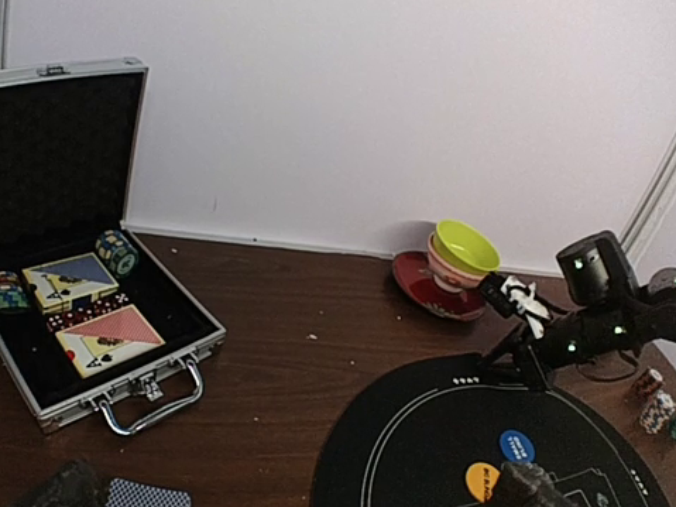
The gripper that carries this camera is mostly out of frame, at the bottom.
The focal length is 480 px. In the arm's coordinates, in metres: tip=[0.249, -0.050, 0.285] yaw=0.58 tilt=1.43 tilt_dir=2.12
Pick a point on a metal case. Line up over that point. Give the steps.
Metal case: at (30, 88)
Spot straight below the gripper: below the image
Error right in the image ≈ -0.235 m
Error up in the image ≈ 0.335 m
Image right, in the arm's axes = (cos(yaw), sin(yaw)) = (cos(0.58), sin(0.58)) = (0.836, 0.548)
Image up, in the arm's axes = (-sin(yaw), cos(yaw)) = (-0.548, 0.836)
Move = error right · image right + error up · image up = -0.235 · (0.836, 0.548) + 0.335 · (-0.548, 0.836) = (-0.380, 0.151) m
Target = tip + move = (0.249, -0.050) + (-0.380, 0.151) = (-0.131, 0.101) m
Distance to move = √((-0.380)² + 0.151²) = 0.409 m
Already lined up (within 0.02 m)? 0.409 ≥ 0.02, so no
